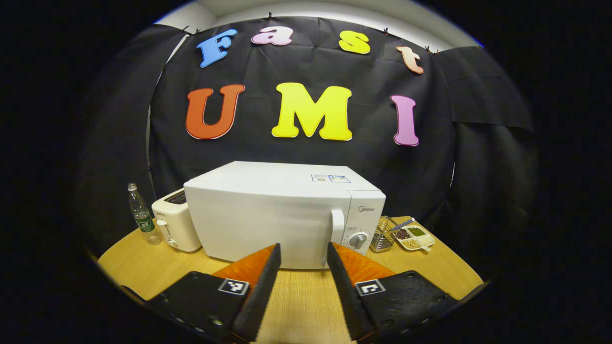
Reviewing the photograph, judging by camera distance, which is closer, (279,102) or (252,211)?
(252,211)

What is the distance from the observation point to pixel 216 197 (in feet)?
0.873

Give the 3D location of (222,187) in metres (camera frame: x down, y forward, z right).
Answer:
(0.032, 0.270, -0.156)

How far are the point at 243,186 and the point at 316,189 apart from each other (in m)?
0.142

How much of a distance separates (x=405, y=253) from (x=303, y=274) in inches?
12.99

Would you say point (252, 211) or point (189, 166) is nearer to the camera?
point (252, 211)

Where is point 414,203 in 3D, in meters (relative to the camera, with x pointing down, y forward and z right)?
(0.216, 0.796, 0.664)

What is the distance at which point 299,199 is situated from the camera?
0.907 ft

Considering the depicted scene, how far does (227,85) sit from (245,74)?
106mm

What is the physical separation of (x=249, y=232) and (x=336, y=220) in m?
0.172

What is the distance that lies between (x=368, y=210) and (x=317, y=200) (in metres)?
0.108

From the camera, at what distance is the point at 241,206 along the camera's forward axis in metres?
0.271

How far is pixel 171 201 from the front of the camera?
31.4 cm

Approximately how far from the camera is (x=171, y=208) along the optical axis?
282 millimetres

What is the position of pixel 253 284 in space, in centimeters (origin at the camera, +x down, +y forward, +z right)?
(9.0, 8.2, -3.7)

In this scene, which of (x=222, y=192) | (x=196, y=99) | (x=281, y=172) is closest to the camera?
(x=222, y=192)

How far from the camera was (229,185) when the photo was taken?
0.286 metres

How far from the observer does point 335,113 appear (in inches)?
26.92

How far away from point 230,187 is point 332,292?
13.54 inches

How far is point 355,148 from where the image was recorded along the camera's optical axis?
2.350ft

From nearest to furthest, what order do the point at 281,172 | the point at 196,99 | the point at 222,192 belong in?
the point at 222,192 < the point at 281,172 < the point at 196,99

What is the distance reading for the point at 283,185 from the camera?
32.0 centimetres
